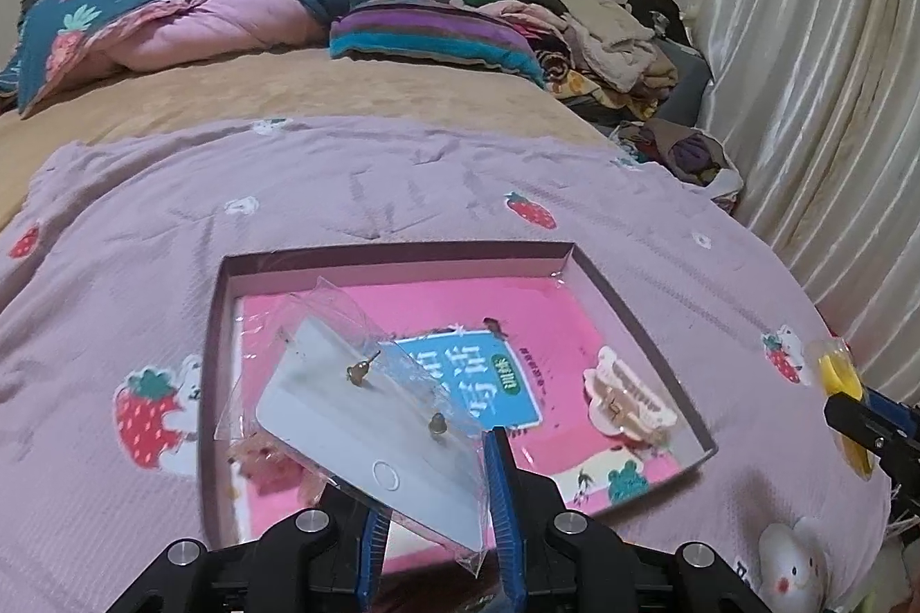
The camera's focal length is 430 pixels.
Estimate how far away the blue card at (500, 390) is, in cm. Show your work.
True size ≈ 9.3 cm
Edges: (440, 333), (535, 424)
Size in pixels = √((535 − 440)² + (424 − 333)²) = 132 px
Distance from the camera = focal length × true size ÷ size in pixels = 430 × 9.3 ÷ 132 = 30.3 cm
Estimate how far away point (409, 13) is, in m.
0.893
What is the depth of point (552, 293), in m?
0.373
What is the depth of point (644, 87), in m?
1.418
